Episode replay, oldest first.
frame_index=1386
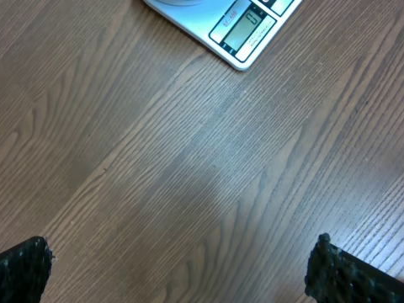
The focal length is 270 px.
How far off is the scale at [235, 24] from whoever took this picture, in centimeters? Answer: roughly 33.4 cm
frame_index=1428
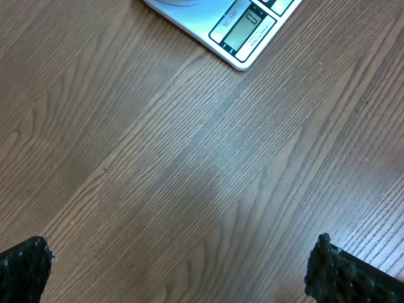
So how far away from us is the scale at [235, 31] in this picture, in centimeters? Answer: roughly 33.4 cm
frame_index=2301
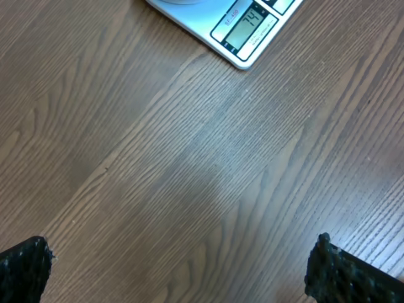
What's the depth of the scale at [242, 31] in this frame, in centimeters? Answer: roughly 33.4 cm
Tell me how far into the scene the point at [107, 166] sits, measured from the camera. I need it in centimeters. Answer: roughly 34.3 cm
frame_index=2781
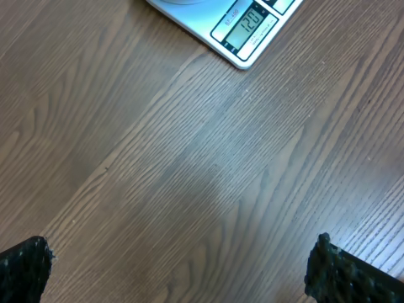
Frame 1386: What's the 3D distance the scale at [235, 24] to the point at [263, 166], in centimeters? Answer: roughly 17.6 cm
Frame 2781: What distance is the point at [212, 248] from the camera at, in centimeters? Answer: roughly 33.0 cm
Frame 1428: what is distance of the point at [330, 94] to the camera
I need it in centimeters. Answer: roughly 34.2 cm
